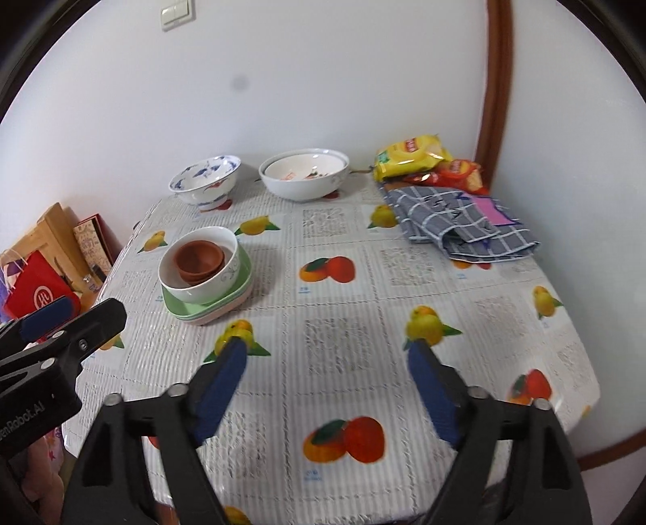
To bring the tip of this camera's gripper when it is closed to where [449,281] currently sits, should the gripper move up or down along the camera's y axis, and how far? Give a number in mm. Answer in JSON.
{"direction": "up", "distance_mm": 28}

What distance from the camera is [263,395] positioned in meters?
0.248

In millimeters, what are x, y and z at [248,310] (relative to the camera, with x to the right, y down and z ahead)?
(-110, 48, 328)

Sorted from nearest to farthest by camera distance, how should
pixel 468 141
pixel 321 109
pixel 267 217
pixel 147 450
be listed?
pixel 147 450 → pixel 267 217 → pixel 321 109 → pixel 468 141

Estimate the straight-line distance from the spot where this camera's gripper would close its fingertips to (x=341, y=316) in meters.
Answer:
0.191

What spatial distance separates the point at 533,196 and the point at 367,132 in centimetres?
46.5

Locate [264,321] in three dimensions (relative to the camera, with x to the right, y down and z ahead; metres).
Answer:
(-0.083, 0.060, 0.315)

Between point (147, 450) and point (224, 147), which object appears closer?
point (147, 450)

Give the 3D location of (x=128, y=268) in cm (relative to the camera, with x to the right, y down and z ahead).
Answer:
(-41.5, -1.5, 39.4)

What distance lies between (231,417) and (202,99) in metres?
0.660

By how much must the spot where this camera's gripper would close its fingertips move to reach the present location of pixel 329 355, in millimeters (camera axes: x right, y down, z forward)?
(1, 56, 152)

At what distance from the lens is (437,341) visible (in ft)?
0.932

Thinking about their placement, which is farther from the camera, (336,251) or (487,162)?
(487,162)

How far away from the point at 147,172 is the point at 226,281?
1.842 feet

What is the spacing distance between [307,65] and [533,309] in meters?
0.676

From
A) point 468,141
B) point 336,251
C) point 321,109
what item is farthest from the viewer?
point 468,141

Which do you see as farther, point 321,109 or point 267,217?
point 321,109

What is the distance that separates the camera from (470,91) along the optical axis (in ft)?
1.515

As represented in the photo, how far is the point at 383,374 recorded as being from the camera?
0.853 ft

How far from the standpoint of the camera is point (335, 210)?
0.468 metres

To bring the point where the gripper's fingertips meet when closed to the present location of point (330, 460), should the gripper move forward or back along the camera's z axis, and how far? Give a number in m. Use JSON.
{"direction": "forward", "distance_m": 0.070}

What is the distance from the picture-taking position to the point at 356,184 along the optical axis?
1.833ft

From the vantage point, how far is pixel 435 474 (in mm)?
177

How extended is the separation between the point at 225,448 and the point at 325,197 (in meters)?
0.484

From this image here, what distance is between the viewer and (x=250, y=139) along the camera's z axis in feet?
1.778

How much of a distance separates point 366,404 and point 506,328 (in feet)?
0.750

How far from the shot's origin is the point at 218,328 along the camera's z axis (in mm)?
308
